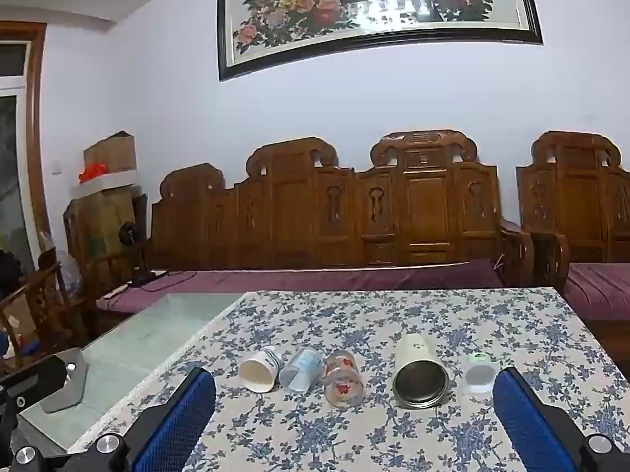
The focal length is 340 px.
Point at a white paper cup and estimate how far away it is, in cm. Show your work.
Position in the image: (260, 369)
Endpoints: (251, 355), (273, 387)
Apparent size = √((273 - 251)² + (387 - 355)²) = 39 px
True size ≈ 7.0 cm
Depth = focal length × true size / apparent size = 340 × 7.0 / 39 = 61.0 cm
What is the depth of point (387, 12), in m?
1.382
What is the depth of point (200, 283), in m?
1.649
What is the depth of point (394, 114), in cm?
156.5
